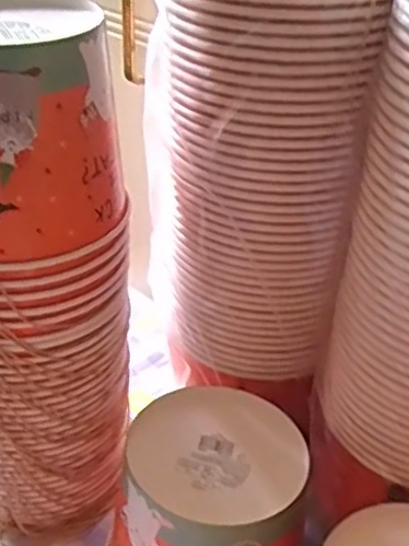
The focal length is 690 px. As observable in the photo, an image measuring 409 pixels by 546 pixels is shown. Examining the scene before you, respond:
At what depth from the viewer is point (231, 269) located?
1.699ft

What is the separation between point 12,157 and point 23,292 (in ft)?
0.30

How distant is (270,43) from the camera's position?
42.2 centimetres

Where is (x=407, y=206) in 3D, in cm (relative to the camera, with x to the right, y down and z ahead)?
(11.3, -3.7, 39.6)

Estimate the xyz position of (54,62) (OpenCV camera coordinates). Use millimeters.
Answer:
(-88, -123, 406)

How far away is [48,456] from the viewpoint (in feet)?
1.78

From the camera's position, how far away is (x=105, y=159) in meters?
0.46

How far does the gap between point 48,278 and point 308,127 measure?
0.20 m

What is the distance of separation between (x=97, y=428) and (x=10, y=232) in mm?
205

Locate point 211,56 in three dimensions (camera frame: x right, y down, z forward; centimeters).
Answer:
(0.4, -13.7, 44.6)

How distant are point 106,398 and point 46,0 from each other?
30.0 centimetres

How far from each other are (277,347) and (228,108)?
0.20m

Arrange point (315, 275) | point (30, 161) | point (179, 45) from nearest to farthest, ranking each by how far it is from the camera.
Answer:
point (30, 161), point (179, 45), point (315, 275)

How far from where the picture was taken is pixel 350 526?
1.481 ft

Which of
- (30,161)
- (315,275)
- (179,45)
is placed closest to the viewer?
(30,161)

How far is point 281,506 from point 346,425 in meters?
0.08

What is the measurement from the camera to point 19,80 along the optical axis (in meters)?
0.40

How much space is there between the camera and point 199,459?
0.50 meters

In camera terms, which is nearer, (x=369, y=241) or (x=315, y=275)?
(x=369, y=241)

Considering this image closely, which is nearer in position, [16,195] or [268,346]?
[16,195]

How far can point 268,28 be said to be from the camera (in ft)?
1.37

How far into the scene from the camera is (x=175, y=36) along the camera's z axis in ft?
1.51

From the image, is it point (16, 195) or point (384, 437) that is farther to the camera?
point (384, 437)
